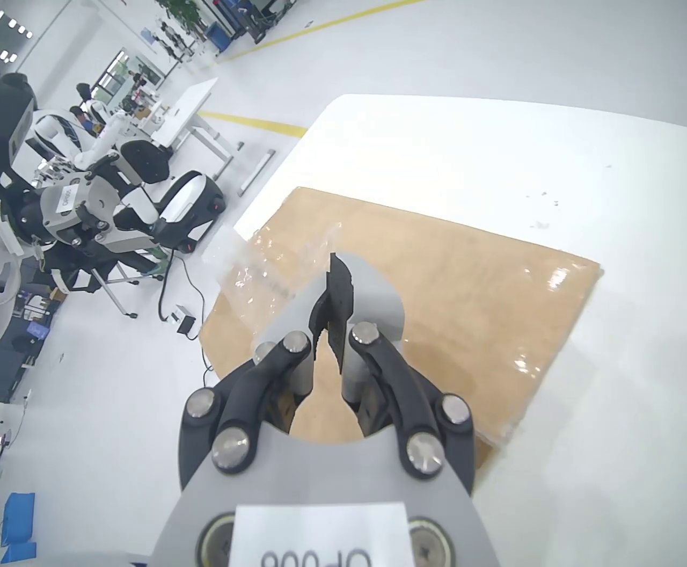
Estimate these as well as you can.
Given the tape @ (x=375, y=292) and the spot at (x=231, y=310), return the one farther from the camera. the spot at (x=231, y=310)
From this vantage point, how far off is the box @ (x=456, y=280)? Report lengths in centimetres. approximately 17.6cm
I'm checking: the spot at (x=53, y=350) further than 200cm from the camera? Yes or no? yes
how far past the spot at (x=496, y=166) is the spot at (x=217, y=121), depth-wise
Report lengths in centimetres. approximately 289.7cm
